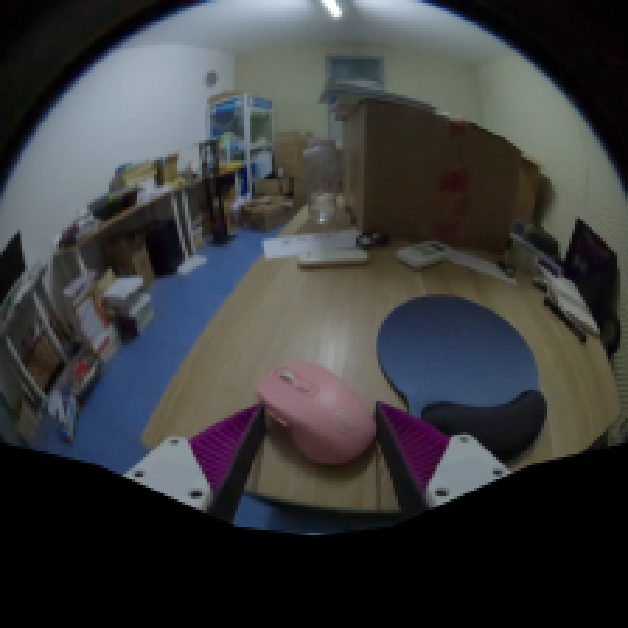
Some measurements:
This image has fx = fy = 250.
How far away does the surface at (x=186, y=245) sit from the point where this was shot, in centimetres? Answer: Looks like 218 cm.
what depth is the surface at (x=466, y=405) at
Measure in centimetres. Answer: 18 cm.
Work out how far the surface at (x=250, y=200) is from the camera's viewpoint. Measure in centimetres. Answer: 277 cm or so.
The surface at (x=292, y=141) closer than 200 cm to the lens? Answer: no
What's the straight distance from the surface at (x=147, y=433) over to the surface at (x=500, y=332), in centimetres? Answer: Close to 44 cm.
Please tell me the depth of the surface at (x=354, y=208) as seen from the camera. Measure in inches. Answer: 23 in or so.
